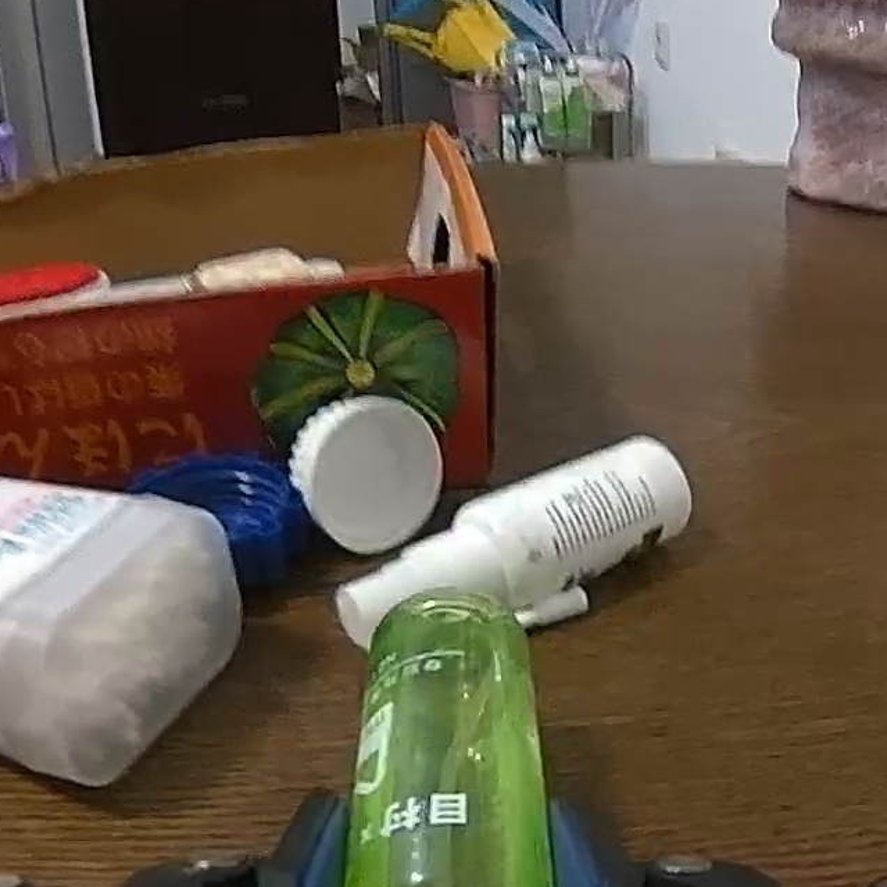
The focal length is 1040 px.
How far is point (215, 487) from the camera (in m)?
0.279
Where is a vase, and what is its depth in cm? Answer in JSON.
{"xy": [877, 31], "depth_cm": 51.7}
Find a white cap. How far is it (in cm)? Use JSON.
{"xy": [371, 475], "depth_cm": 27.7}
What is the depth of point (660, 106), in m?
1.851
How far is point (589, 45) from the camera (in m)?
2.391
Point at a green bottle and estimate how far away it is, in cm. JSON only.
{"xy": [447, 766], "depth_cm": 14.1}
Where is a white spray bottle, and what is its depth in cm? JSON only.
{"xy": [558, 530], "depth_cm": 25.0}
